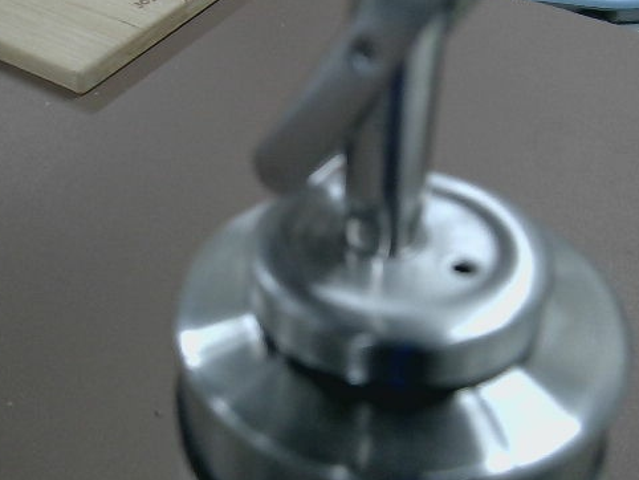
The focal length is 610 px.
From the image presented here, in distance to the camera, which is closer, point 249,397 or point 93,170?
point 249,397

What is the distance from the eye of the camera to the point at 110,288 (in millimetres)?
293

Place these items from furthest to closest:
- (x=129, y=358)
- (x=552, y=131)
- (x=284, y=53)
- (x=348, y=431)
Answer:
(x=284, y=53) > (x=552, y=131) > (x=129, y=358) > (x=348, y=431)

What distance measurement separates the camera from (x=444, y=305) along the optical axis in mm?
127

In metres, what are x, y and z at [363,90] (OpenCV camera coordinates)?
(0.008, -0.027, 0.109)

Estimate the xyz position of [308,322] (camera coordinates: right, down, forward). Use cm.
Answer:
(-0.2, 1.7, 12.7)

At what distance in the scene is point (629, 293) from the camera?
30.7cm

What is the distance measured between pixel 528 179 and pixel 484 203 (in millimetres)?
223

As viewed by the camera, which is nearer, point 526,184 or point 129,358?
point 129,358

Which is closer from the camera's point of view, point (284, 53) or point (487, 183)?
point (487, 183)

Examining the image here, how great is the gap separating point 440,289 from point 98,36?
36.0 cm

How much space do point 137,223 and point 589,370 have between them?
0.241 metres

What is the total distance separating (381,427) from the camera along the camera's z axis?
0.127 meters

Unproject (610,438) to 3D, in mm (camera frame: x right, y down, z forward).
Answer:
(120, 82, 257)

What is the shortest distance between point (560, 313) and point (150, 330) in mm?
187

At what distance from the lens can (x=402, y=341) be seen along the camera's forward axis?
0.122 meters

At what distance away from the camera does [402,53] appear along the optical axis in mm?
104

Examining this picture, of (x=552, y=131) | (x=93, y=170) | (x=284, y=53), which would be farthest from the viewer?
(x=284, y=53)

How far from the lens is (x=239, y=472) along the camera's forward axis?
13.3 centimetres

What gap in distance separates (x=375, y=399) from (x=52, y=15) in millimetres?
405

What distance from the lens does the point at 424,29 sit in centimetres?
10.2

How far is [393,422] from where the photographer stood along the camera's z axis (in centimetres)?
12.7

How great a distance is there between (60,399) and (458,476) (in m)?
0.190
